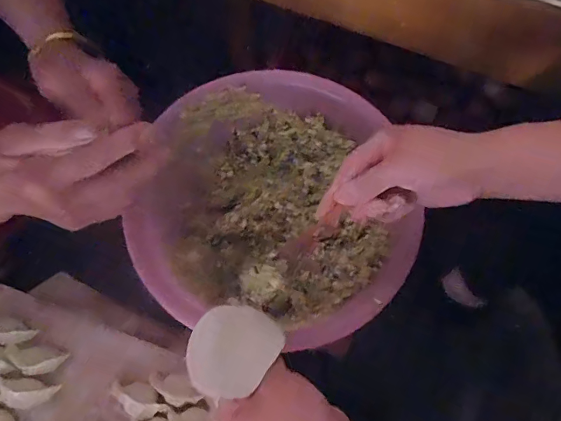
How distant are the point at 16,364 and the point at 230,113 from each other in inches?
13.30

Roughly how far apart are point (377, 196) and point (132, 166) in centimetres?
19.9

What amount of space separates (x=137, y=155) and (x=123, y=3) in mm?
427

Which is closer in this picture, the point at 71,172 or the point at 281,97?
the point at 71,172

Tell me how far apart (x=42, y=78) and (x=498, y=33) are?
0.441 metres

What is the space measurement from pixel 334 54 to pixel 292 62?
7.6cm

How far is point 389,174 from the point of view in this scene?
13.47 inches

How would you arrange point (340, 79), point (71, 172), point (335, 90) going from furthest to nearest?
point (340, 79) → point (335, 90) → point (71, 172)

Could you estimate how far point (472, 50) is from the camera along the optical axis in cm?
49.7

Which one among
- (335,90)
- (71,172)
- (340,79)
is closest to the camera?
(71,172)

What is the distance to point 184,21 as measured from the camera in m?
0.685

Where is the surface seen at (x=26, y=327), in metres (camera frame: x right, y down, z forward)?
(-0.259, 0.119, 0.438)

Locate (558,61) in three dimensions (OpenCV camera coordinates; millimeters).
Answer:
(295, -159, 456)

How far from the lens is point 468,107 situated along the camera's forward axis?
749mm

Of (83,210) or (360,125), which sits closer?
(83,210)

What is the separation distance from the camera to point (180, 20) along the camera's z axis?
68.4 centimetres

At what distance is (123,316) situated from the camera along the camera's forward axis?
19.01 inches

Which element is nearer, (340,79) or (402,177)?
(402,177)

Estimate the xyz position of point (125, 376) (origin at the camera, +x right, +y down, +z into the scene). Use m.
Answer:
(-0.153, 0.164, 0.424)

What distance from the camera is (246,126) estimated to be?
530 mm

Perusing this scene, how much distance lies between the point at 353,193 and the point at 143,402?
271 mm

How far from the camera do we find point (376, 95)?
2.570ft

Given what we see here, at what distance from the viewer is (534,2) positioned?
1.310 feet
